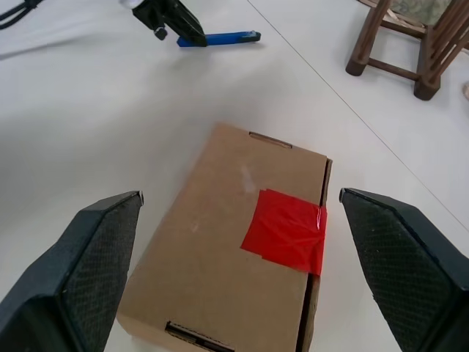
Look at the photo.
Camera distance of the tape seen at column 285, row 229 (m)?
0.168 m
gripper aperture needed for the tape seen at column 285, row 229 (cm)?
4.3 cm
